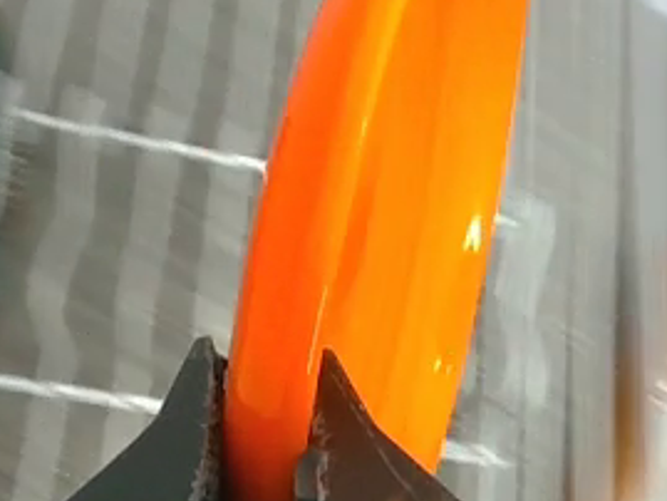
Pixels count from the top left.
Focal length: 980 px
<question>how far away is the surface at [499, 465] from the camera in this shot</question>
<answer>43.9 centimeters</answer>
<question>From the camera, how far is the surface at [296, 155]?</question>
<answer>9.8 centimeters</answer>
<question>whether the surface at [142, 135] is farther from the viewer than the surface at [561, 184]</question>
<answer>no</answer>
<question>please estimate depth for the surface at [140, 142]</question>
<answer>42.5 centimeters</answer>
